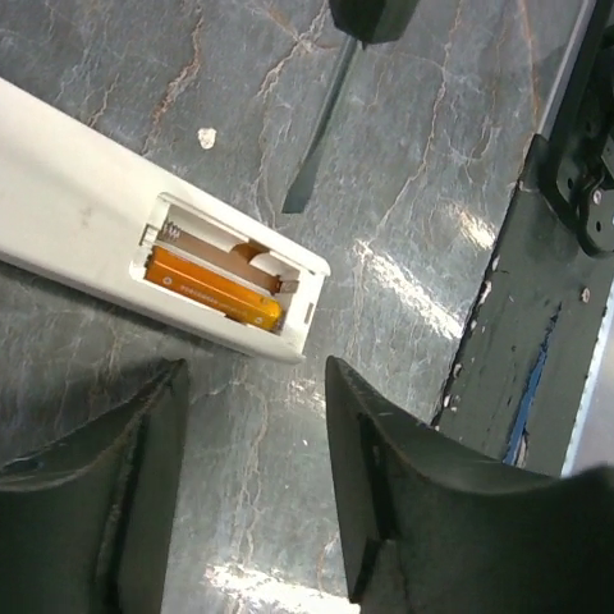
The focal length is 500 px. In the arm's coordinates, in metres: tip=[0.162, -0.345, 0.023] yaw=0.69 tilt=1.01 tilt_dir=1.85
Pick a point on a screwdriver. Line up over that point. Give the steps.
Screwdriver: pixel (370, 22)
Spot straight below the gripper: (228, 369)
Error right in the image ~ -0.024 m (measured parallel to the ground, though from here the point appears right of the landing spot)
Error up in the image ~ 0.062 m
Image right, in the arm's axes = (cos(yaw), sin(yaw)) = (cos(0.69), sin(0.69)) = (0.771, 0.637)
Image up, in the arm's axes = (-sin(yaw), cos(yaw)) = (-0.637, 0.771)
Move = error right * image right + error up * image up = -0.024 * (0.771, 0.637) + 0.062 * (-0.637, 0.771) = (-0.058, 0.033) m
Goal = tip + move = (0.162, -0.345) + (-0.058, 0.033) = (0.104, -0.312) m
Distance to move = sqrt((-0.058)**2 + 0.033**2) = 0.067 m
Lined up already (within 0.02 m)? 0.067 >= 0.02, so no
